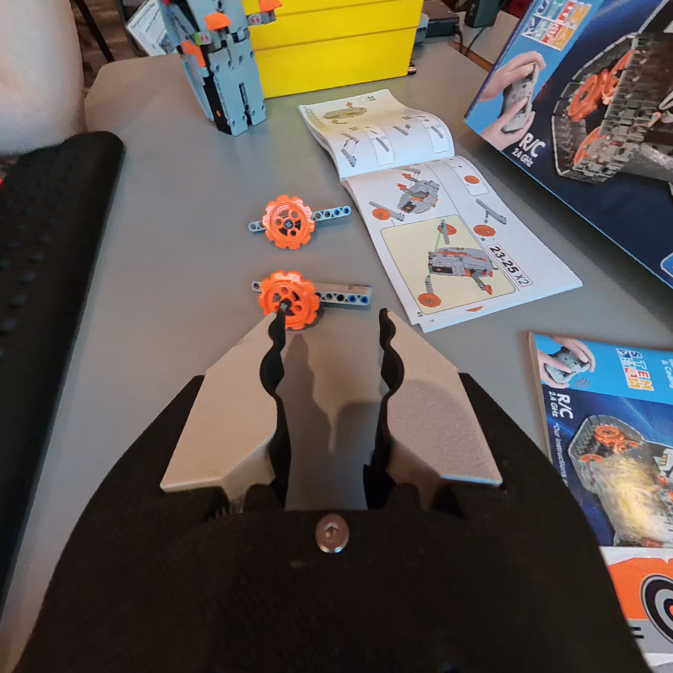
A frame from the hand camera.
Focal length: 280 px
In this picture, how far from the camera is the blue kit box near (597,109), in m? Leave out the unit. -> 0.194
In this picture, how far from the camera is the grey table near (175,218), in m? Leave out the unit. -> 0.264
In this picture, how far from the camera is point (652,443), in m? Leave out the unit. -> 0.143
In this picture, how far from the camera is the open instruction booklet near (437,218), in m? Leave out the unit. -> 0.240
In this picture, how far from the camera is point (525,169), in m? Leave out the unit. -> 0.238
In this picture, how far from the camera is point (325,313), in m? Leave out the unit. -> 0.200
